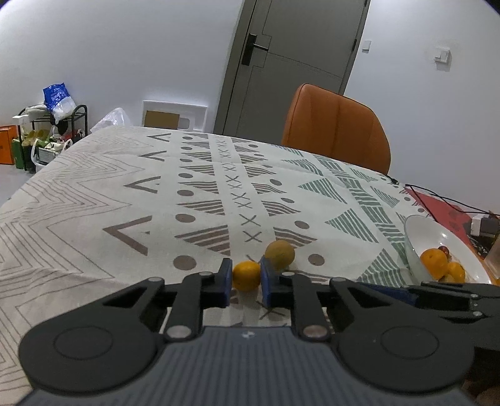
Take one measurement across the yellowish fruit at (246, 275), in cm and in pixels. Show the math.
Actual size ≈ 1.9 cm
Edges: (246, 260), (246, 291)
Apparent size = 291 - 260 = 31 px
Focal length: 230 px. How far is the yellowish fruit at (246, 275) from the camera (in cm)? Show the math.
Distance from the camera = focal length * actual size / apparent size = 230 * 1.9 / 31 = 14.1 cm
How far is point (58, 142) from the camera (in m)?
1.099
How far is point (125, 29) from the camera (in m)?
1.043
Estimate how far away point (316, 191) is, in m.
0.336
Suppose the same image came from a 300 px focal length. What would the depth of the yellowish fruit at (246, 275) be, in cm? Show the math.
Distance from the camera = focal length * actual size / apparent size = 300 * 1.9 / 31 = 18.4 cm
